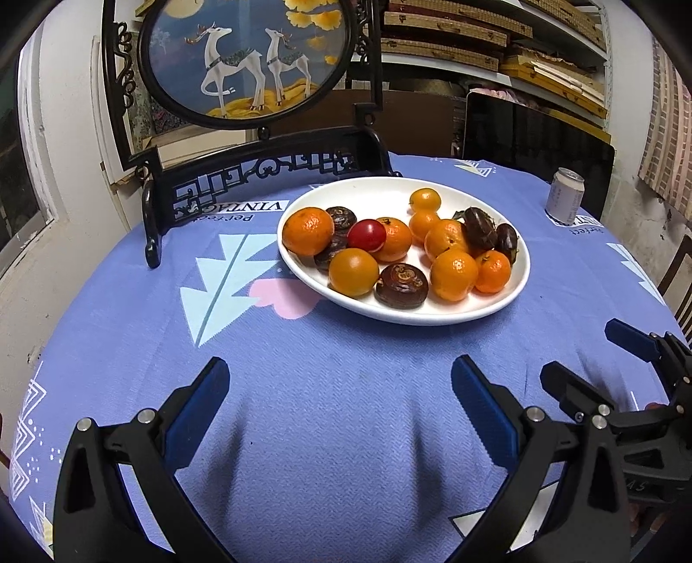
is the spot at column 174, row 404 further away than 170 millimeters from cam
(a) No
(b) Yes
a
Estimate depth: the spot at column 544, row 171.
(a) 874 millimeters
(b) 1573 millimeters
a
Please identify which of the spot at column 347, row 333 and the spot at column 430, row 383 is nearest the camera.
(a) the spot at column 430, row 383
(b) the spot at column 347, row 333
a
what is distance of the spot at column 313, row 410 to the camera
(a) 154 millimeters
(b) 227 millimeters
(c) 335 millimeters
a
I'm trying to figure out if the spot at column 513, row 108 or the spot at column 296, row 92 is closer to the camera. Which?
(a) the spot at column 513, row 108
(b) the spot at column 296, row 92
b
